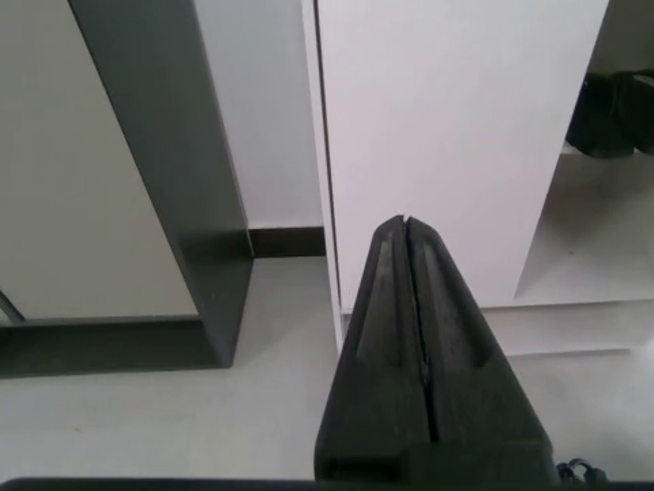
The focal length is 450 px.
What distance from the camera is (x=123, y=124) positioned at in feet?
1.50

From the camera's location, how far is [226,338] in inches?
28.86

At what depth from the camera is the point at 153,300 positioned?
634 millimetres

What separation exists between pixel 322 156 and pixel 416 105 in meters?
0.11

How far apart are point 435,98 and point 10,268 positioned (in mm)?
551

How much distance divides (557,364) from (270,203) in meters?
0.58

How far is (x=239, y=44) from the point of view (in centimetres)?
67.6

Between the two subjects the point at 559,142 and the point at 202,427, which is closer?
the point at 559,142

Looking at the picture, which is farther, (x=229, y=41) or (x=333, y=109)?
(x=229, y=41)

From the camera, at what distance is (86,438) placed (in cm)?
68.2

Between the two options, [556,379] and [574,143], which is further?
[556,379]

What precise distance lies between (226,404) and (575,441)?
20.66 inches

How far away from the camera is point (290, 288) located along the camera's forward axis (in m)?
0.86

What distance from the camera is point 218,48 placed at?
2.233 ft

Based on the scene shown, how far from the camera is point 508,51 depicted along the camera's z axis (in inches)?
15.45

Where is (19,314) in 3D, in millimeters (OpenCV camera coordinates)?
(-421, 95, 655)

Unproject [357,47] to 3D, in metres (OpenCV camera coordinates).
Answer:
(0.028, -0.175, 0.395)

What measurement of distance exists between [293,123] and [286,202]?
16.3 centimetres

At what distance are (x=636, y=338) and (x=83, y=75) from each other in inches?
32.54

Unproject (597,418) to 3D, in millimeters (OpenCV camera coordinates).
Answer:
(411, 263, 635)

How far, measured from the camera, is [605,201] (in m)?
0.75
